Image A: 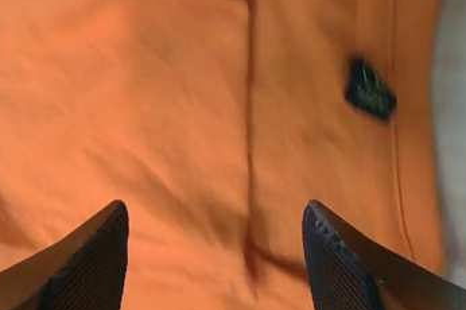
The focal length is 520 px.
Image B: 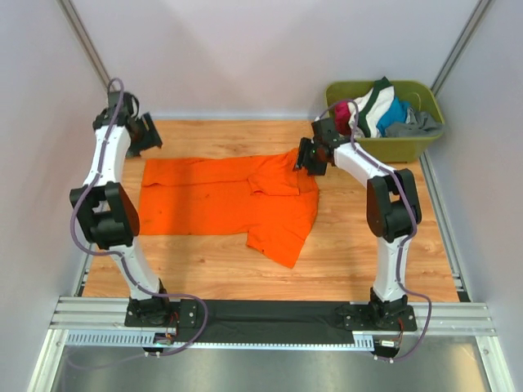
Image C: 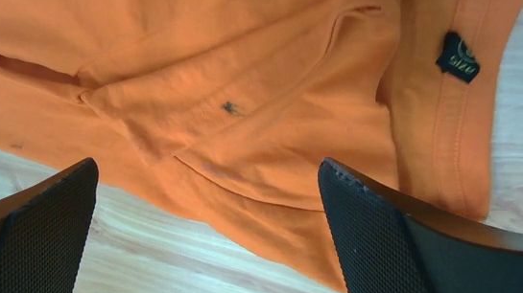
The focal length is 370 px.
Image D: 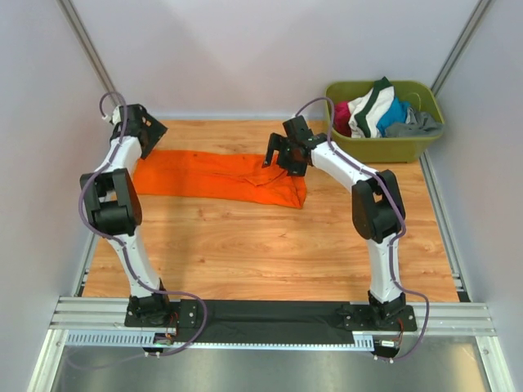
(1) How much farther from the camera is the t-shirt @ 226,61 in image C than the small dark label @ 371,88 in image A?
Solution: 0.037 metres.
